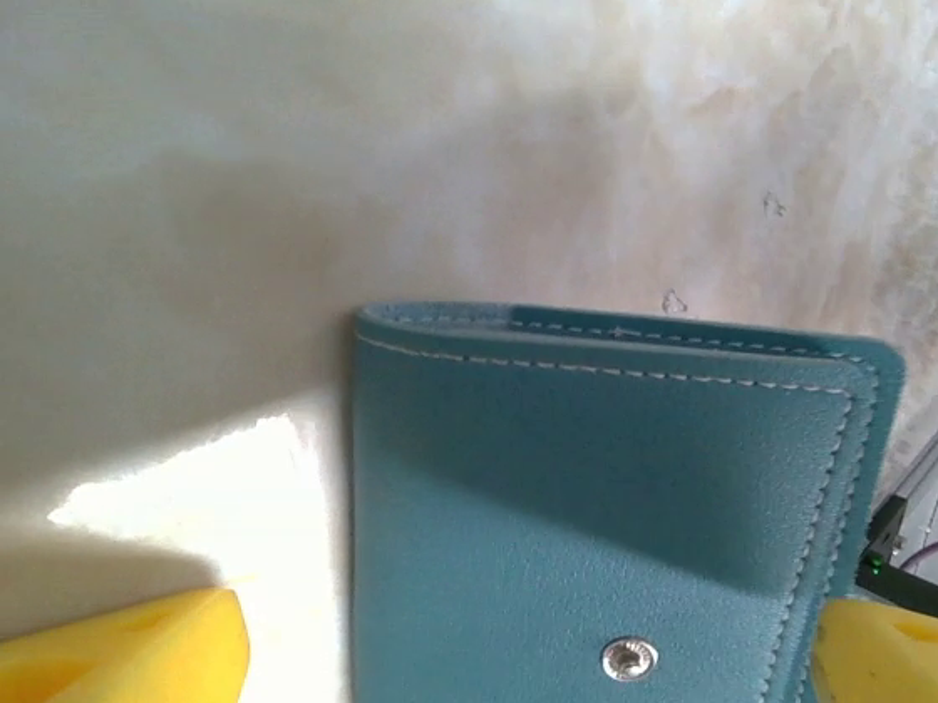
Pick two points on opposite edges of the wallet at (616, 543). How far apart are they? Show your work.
Real size ≈ 7.8 cm
Edge pixels: (355, 543), (863, 543)
Apparent size = 863 − 355 = 508 px
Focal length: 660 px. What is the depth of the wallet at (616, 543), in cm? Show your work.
Depth = focal length × real size ÷ apparent size = 660 × 7.8 ÷ 508 = 10.1 cm
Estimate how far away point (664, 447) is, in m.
0.091
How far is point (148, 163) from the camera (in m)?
0.072
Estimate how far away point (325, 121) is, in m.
0.085
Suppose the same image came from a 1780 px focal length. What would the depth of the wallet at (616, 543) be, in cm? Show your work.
Depth = focal length × real size ÷ apparent size = 1780 × 7.8 ÷ 508 = 27.3 cm
